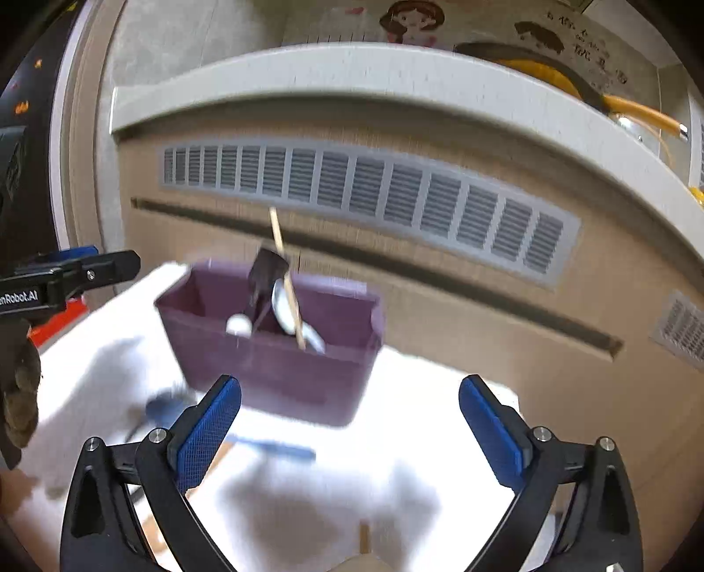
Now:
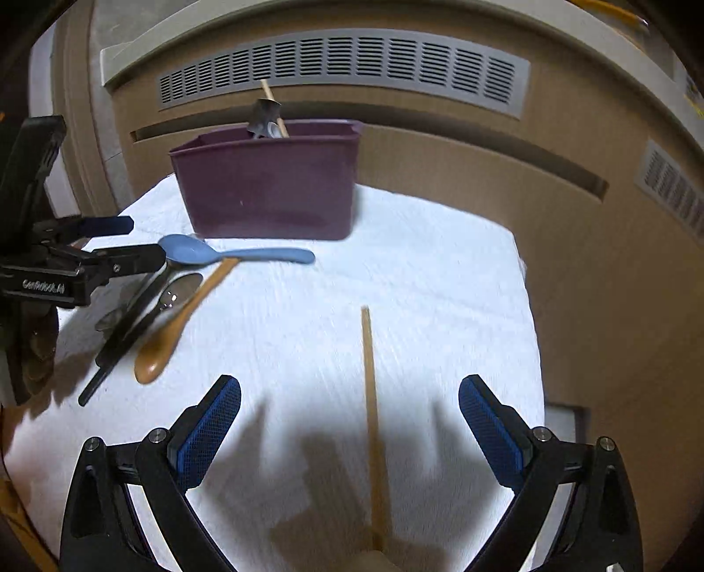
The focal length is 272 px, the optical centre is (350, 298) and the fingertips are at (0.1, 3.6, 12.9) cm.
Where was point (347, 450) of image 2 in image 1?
out of view
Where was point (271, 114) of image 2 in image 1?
[279, 270]
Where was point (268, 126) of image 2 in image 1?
[273, 288]
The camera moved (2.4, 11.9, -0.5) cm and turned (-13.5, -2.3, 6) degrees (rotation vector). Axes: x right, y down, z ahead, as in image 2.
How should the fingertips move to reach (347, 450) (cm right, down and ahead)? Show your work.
In image 1: out of view, so can't triangulate
Depth by eye ≈ 13.2 cm
Right of the camera ≈ -0.1 cm
Down from the camera ≈ 8.3 cm
Offset = (right, down, depth) - fingertips = (-0.1, 8.3, 13.2) - (0.1, 3.6, 12.9) = (-0.2, 4.7, 0.3) cm
Is that point where the fingertips would close? no
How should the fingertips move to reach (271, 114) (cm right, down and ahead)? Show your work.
In image 1: (279, 270)
Lens distortion: too large to triangulate
Depth by eye ≈ 21.9 cm
Right of the camera ≈ -7.9 cm
Down from the camera ≈ -18.5 cm
Offset = (right, down, depth) - fingertips = (-7.9, -18.5, 21.9) - (0.1, 3.6, 12.9) = (-8.0, -22.1, 9.0) cm
Is that point where the fingertips would close? no
